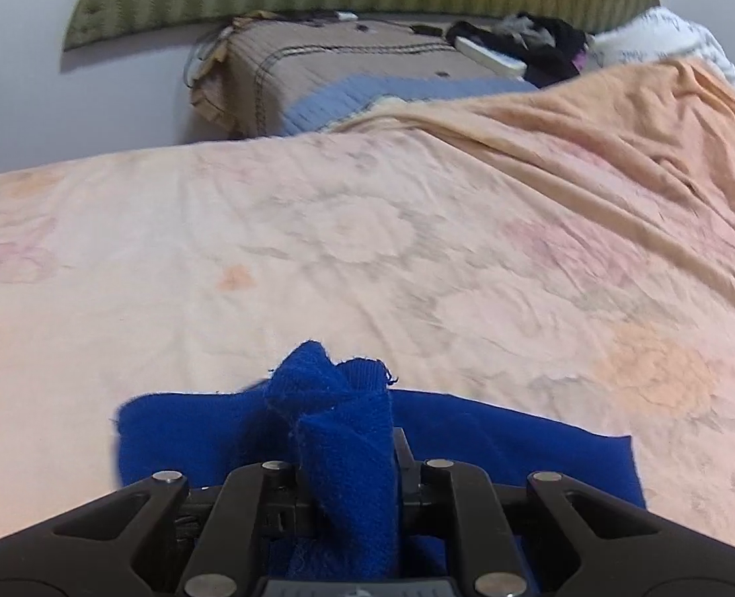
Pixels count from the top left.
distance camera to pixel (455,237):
399 millimetres
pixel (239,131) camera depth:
1017 millimetres
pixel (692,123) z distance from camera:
515 millimetres
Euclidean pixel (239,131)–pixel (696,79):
885 millimetres
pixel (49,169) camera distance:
436 millimetres
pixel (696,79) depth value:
539 millimetres
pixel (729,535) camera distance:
218 millimetres
